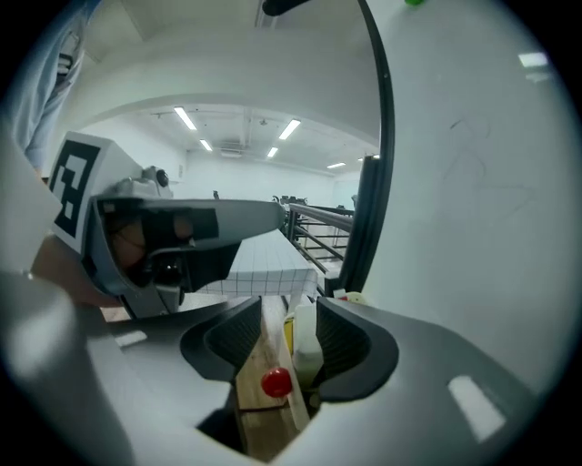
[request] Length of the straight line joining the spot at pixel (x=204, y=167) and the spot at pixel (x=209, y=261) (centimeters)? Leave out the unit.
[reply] 620.2
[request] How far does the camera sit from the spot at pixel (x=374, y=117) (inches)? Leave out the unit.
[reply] 58.7
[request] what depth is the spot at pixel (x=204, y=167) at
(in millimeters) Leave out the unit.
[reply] 4672
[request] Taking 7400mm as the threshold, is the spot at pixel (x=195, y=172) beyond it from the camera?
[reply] Nope.
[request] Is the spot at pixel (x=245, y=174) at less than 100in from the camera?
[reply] Nope.
